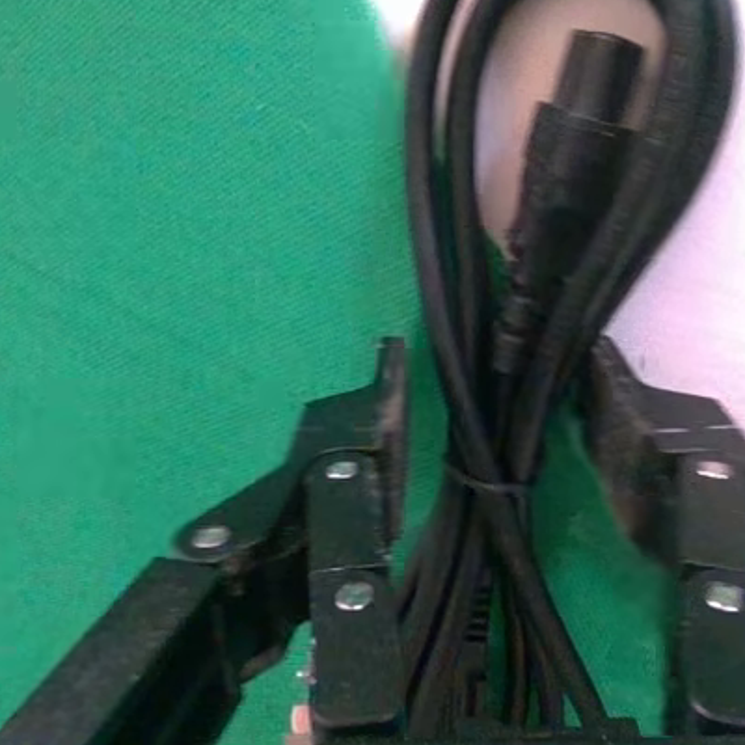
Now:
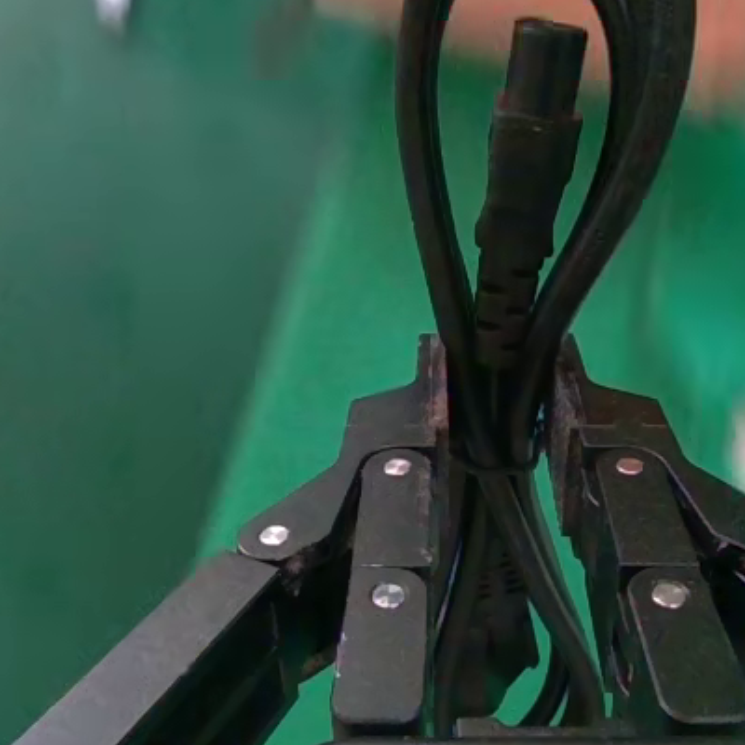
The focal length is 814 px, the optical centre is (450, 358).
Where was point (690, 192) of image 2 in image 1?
out of view
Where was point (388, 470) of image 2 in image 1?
on the gripper
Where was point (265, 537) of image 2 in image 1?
on the gripper
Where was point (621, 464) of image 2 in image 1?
on the gripper
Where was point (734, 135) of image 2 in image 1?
out of view
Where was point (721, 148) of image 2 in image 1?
out of view
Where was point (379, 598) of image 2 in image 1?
on the gripper
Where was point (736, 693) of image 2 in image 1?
on the gripper
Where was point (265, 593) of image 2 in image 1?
on the gripper
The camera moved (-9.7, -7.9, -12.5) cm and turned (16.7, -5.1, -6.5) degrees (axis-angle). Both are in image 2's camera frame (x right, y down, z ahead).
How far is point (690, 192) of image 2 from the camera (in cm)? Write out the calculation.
Same point in image 1: out of view, so can't triangulate
Estimated depth ≈ 30.7 cm
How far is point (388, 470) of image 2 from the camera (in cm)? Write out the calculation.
Same point in image 1: it moves with the camera, so can't triangulate
Estimated depth ≈ 11.9 cm
